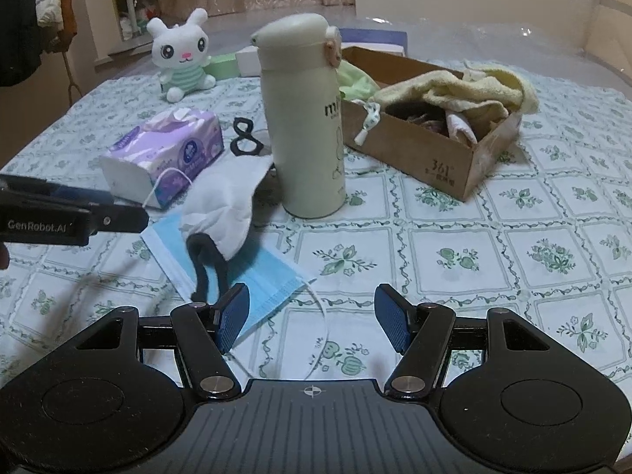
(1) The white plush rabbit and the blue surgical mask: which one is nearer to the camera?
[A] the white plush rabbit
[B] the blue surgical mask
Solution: B
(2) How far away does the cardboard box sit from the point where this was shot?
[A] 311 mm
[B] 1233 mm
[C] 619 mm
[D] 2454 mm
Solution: A
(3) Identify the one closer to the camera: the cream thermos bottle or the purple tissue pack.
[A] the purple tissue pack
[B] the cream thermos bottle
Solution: B
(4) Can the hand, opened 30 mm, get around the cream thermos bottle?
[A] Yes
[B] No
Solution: B
